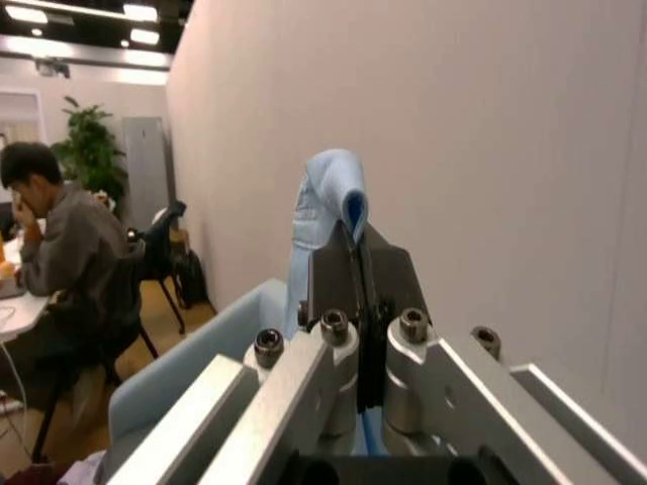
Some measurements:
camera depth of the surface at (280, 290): 1383mm
